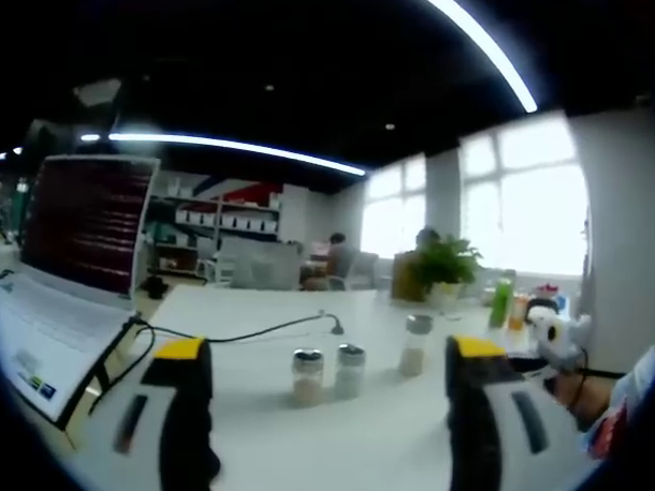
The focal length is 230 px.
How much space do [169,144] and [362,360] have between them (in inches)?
207.66

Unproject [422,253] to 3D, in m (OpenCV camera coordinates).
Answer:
(0.486, 0.042, 1.079)

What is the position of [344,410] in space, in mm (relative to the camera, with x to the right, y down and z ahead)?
(24, 250, 273)

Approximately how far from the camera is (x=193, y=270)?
427.4 centimetres

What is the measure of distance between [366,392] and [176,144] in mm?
5225

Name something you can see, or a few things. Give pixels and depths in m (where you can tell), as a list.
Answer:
- potted plant (445,268): 0.974 m
- open laptop (56,298)

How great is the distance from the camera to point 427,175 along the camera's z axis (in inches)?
118.47

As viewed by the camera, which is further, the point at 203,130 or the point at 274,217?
the point at 274,217

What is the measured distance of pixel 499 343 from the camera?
481 millimetres

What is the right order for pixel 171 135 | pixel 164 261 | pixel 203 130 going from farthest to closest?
pixel 164 261 > pixel 203 130 > pixel 171 135

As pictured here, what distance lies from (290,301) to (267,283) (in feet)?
2.028

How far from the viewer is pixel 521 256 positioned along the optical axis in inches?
68.43

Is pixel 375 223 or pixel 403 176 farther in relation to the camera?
pixel 375 223

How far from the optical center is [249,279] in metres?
1.519

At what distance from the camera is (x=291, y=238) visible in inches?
203.66

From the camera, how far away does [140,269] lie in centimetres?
271.7

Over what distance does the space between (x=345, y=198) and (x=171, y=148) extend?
432.2 cm

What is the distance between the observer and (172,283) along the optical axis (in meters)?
3.382
